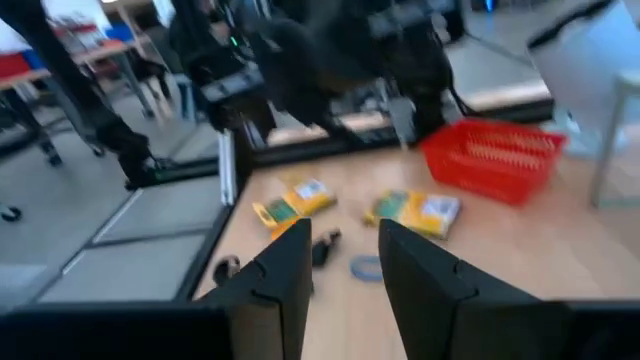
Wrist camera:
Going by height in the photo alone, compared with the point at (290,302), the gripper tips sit higher.
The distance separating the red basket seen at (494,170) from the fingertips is 13.8 in.
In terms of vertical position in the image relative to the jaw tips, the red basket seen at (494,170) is further up.
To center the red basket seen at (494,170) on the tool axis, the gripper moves 8.0 in to the right and 2.9 in down.
